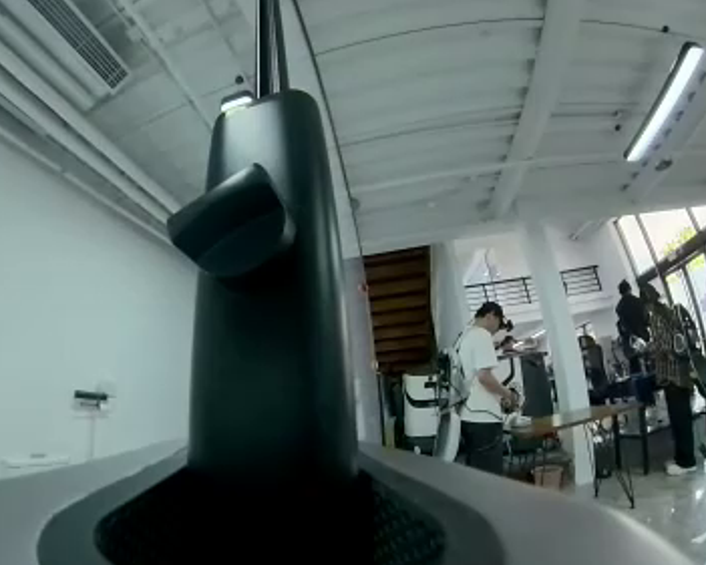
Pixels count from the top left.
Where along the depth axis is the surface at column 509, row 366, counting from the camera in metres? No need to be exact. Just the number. 2.9
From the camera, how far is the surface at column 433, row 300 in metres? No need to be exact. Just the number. 4.0
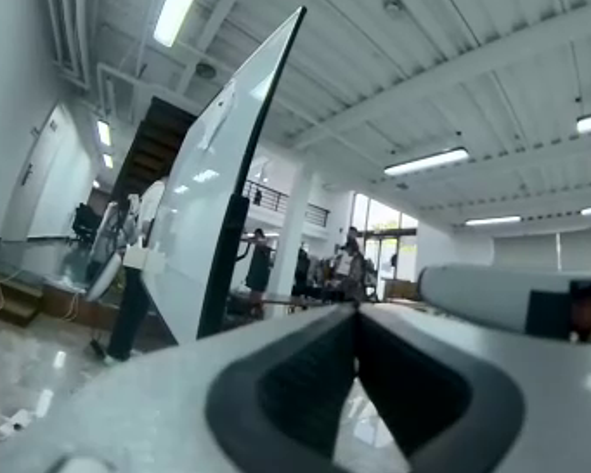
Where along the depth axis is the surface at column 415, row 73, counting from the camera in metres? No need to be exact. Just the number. 1.8
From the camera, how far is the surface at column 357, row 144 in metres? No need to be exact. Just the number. 3.1
